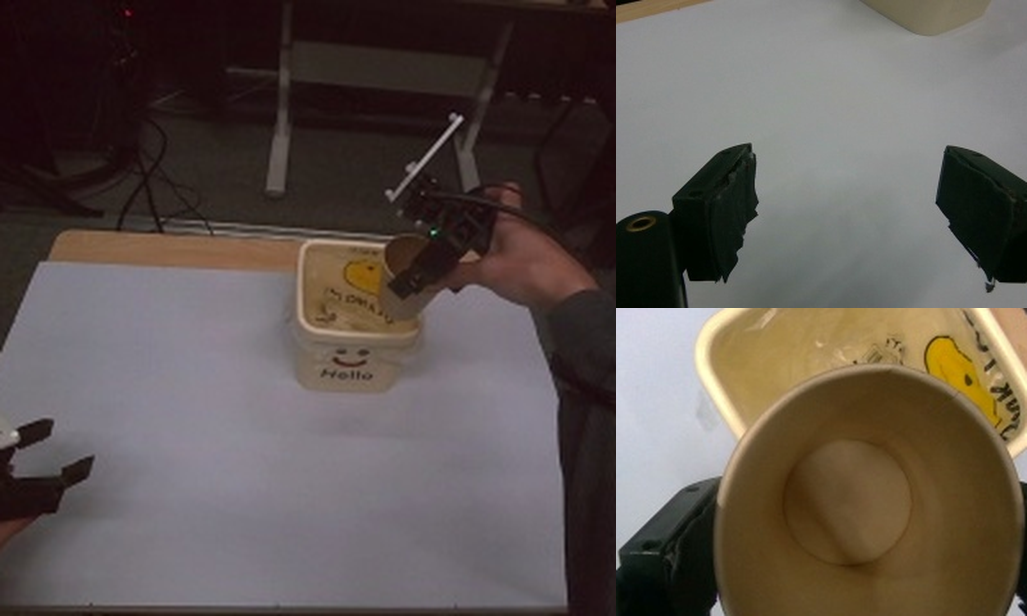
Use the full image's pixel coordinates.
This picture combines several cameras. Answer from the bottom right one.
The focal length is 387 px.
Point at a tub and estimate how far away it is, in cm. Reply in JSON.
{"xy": [721, 340], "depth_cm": 20.9}
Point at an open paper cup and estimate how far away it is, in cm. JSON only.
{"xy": [864, 539], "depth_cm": 16.2}
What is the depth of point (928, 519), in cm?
13.8
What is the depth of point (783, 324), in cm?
24.2
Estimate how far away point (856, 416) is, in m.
0.113
